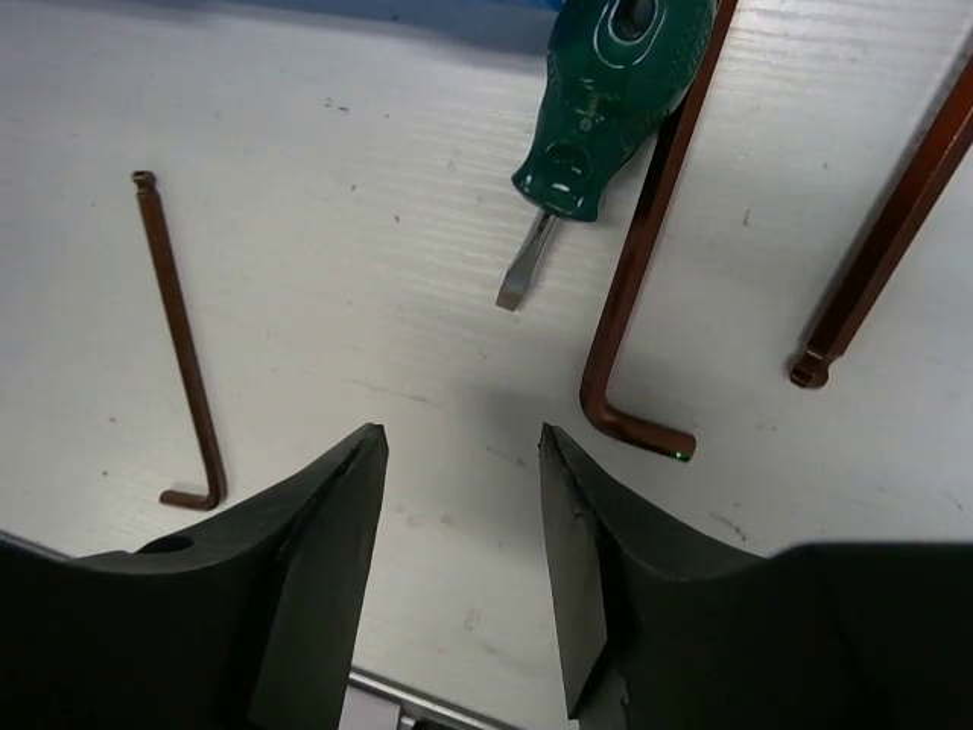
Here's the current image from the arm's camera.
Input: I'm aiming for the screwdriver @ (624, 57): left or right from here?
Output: Right.
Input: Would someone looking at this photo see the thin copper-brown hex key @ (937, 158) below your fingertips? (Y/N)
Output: N.
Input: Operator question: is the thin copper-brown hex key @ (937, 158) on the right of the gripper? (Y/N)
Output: Y.
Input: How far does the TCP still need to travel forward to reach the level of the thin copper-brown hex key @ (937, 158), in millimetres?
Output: 45 millimetres.
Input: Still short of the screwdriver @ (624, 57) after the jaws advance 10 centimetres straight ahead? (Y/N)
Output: N.
